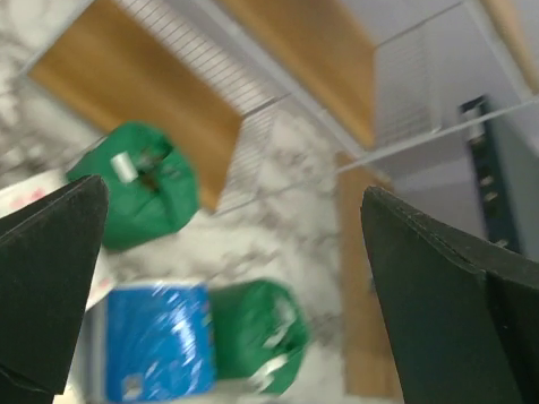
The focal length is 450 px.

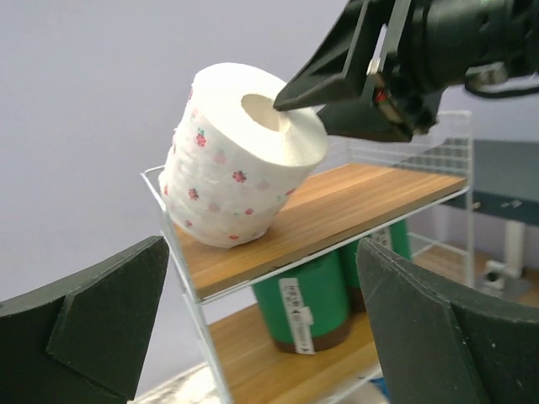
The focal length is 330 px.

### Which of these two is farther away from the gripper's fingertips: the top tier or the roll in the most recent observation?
The top tier

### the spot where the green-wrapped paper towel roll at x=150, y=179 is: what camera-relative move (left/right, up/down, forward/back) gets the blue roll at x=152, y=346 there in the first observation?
Left: 1.0 cm, up: 14.3 cm and forward: 3.8 cm

